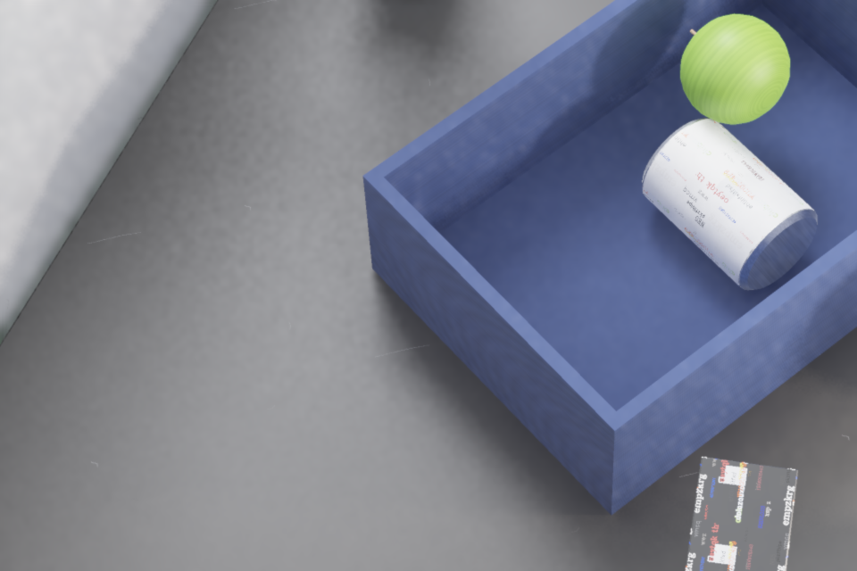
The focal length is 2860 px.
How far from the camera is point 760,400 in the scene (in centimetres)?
198.1

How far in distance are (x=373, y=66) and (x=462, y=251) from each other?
0.590ft

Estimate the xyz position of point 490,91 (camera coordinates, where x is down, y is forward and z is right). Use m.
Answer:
(-0.135, 1.981, 0.043)

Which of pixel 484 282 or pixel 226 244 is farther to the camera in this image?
pixel 226 244

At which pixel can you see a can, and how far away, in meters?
(729,203), 1.980 meters

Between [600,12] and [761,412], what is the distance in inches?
11.93

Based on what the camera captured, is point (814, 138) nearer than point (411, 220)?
No

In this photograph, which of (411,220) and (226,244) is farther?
(226,244)

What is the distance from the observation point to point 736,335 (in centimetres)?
187.1

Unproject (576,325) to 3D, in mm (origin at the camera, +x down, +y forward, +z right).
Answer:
(28, 2016, 104)

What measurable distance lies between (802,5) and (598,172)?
0.198 metres

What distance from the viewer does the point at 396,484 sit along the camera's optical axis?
1958 mm

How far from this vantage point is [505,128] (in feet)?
6.617

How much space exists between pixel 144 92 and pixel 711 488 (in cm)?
63.2

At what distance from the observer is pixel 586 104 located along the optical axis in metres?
2.077

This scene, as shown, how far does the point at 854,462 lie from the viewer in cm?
195.4

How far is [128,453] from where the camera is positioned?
1.978 meters

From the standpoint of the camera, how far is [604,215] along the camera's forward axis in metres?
2.063
